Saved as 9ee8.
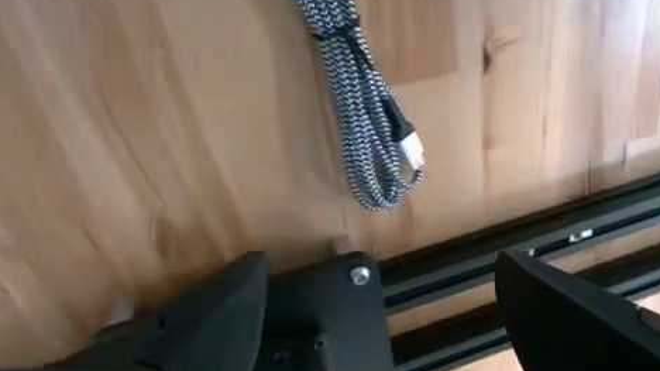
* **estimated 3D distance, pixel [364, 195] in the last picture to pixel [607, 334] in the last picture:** 5.5 inches
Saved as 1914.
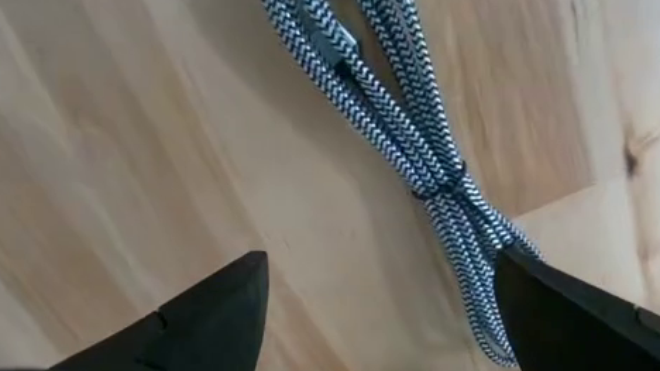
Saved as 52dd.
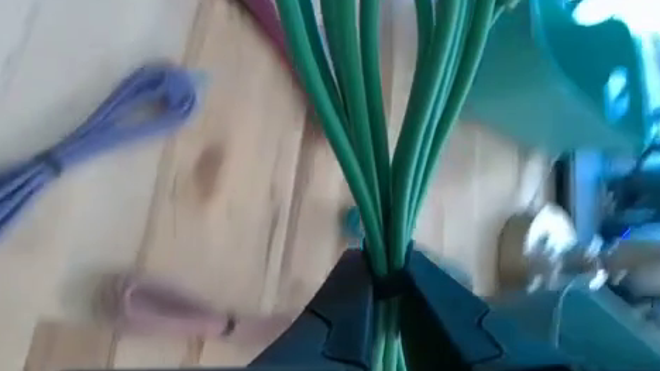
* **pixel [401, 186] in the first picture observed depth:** 8.2 inches
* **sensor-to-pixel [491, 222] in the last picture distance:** 19.6 inches
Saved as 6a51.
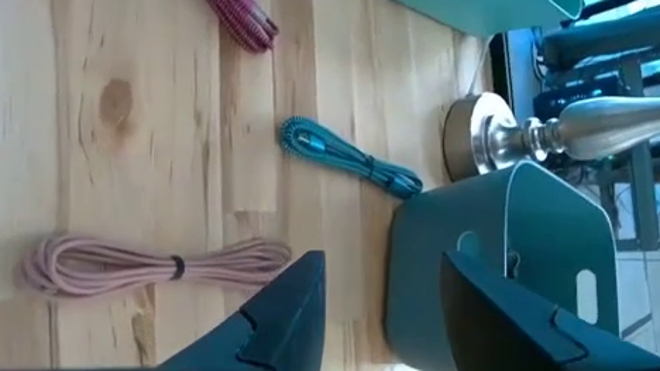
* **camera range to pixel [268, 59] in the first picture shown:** 7.3 inches
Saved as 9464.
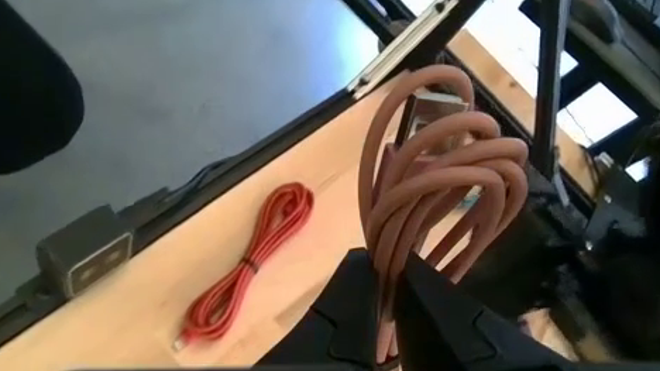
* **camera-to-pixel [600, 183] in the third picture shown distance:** 110.8 inches
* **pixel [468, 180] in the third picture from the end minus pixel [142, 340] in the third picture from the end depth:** 8.9 inches
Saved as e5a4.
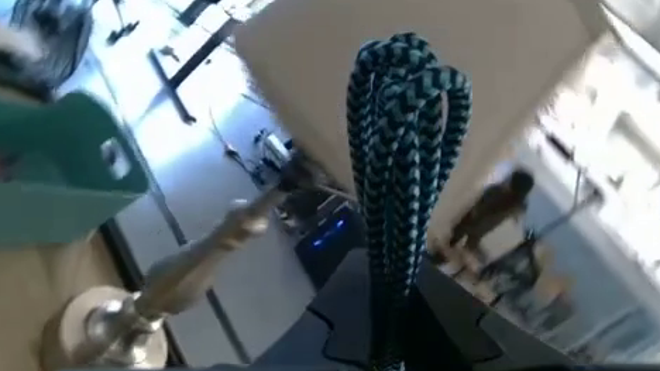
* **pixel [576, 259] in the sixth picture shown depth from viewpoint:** 126.1 inches
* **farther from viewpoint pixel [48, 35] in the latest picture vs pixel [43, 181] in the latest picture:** pixel [48, 35] in the latest picture
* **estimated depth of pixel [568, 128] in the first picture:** 9.1 inches
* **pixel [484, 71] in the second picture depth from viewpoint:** 5.8 inches
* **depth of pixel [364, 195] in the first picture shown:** 8.0 inches
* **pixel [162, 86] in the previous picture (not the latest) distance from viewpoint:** 52.8 inches
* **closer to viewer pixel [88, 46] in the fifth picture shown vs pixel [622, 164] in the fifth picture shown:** pixel [622, 164] in the fifth picture shown
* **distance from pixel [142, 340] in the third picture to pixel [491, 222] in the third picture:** 14.8 inches
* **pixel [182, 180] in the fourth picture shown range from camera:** 11.1 inches
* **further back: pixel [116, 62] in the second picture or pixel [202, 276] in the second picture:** pixel [202, 276] in the second picture
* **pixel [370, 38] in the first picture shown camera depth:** 7.6 inches
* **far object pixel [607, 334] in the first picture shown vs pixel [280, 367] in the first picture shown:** pixel [280, 367] in the first picture shown
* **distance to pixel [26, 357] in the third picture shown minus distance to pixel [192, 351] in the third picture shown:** -2.0 inches
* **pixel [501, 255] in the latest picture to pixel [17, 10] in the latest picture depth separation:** 38.4 inches
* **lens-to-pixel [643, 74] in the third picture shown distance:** 21.6 inches
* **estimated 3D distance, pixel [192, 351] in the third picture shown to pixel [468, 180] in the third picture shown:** 12.9 inches
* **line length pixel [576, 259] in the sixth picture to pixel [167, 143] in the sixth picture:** 114.5 inches
